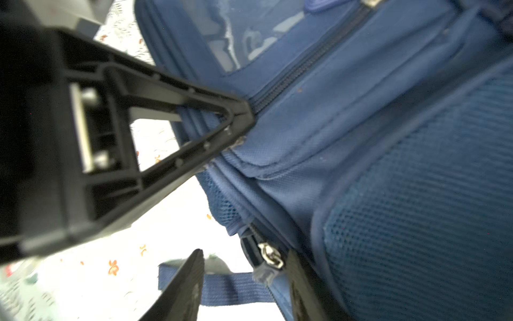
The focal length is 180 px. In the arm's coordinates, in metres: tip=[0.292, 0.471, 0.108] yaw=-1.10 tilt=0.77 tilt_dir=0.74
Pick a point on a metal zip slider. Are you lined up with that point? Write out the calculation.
Metal zip slider: pixel (270, 259)
Where the gripper would land if it went straight down: (249, 255)
Error right in the picture: about 0.013 m
Error up in the picture: about 0.000 m
Picture right, in the arm's axes = (cos(yaw), sin(yaw)) = (cos(-1.10), sin(-1.10)) = (0.454, -0.891)
Picture up, in the arm's axes = (-sin(yaw), cos(yaw)) = (0.891, 0.454)
Move = error right * picture right + error up * picture up = 0.013 * (0.454, -0.891) + 0.000 * (0.891, 0.454) = (0.006, -0.012) m
New position = tip + move = (0.292, 0.471) + (0.006, -0.012) = (0.298, 0.459) m
Length of the move = sqrt(0.006^2 + (-0.012)^2) = 0.013 m
Lined up (within 0.02 m)? 0.013 < 0.02, so yes
